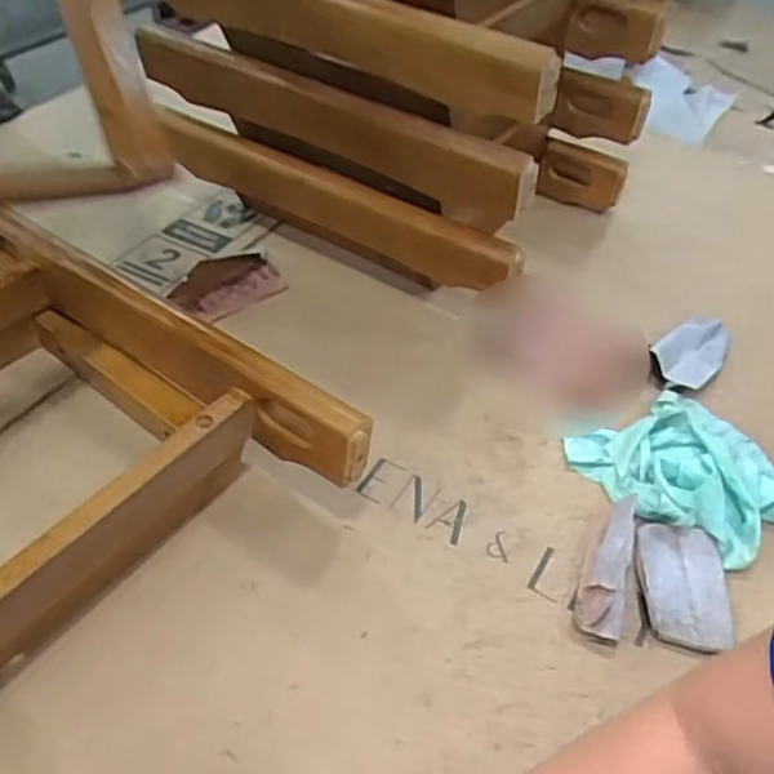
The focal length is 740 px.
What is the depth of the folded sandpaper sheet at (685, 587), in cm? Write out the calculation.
Endpoints: (672, 525), (696, 651)
True size ≈ 10.0 cm
Size in pixels = √((696 − 672)² + (651 − 525)²) = 128 px
Distance = focal length × true size ÷ size in pixels = 740 × 10.0 ÷ 128 = 57.8 cm
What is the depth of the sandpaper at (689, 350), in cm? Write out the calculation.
Endpoints: (650, 349), (728, 349)
True size ≈ 8.0 cm
Size in pixels = 728 − 650 = 78 px
Distance = focal length × true size ÷ size in pixels = 740 × 8.0 ÷ 78 = 75.9 cm
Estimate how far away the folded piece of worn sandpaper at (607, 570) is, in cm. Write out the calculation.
Endpoints: (625, 497), (604, 642)
True size ≈ 11.4 cm
Size in pixels = √((625 − 604)² + (642 − 497)²) = 147 px
Distance = focal length × true size ÷ size in pixels = 740 × 11.4 ÷ 147 = 57.4 cm
